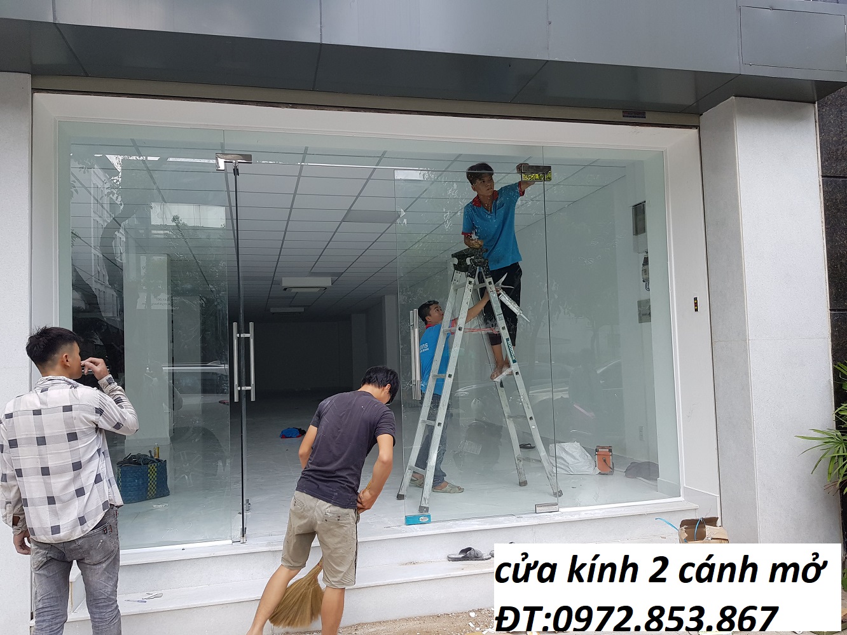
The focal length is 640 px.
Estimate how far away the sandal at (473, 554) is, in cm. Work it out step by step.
Edge pixels: (447, 556), (493, 554)
Actual size ≈ 28.2 cm
Apparent size = √((493 - 447)² + (556 - 554)²) = 46 px
Distance = focal length · actual size / apparent size = 640 · 28.2 / 46 = 392.3 cm
